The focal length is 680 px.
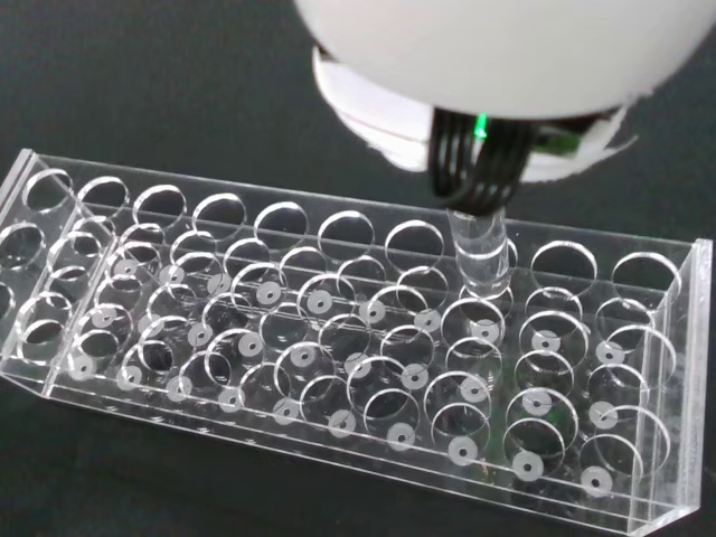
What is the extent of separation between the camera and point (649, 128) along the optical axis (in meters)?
0.316

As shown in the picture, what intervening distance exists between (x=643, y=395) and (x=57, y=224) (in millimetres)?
237

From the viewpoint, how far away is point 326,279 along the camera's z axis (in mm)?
298

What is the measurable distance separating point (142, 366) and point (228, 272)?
54 millimetres

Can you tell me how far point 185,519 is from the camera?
0.265 metres

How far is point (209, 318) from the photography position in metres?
0.299

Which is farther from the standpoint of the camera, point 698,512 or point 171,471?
point 171,471

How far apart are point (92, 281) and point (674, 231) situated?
0.831ft

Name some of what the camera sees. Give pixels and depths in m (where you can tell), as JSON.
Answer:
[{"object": "tube", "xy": [481, 253]}, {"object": "rack", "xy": [335, 357], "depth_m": 0.283}]

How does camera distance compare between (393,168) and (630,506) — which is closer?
(630,506)

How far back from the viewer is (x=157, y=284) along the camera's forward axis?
12.16 inches

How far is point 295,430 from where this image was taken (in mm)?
273

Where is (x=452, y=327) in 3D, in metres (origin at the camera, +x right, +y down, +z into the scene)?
(0.038, 0.024, 0.280)

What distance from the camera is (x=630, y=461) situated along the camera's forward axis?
0.815 feet

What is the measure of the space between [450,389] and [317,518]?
0.230 feet

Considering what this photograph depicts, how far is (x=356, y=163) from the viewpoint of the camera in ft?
1.083

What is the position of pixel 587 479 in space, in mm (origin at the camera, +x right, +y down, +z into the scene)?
(81, 75, 247)

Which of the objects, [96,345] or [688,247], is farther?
[96,345]
